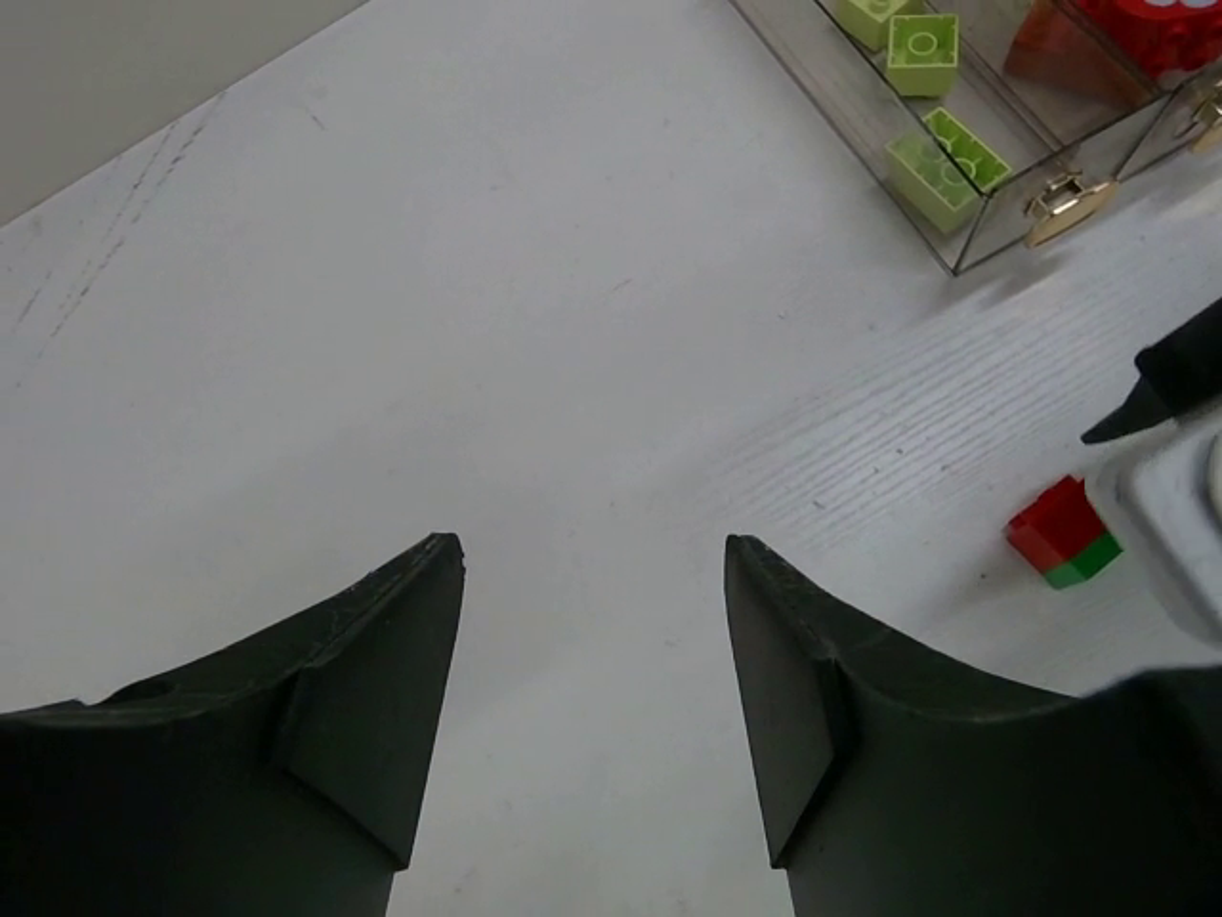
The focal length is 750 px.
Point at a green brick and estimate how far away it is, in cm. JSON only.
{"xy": [923, 42], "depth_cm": 36.3}
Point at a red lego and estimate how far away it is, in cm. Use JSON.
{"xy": [1165, 37], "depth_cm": 30.8}
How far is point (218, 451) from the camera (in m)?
0.402
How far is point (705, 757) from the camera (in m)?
0.313
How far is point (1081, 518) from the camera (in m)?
0.280
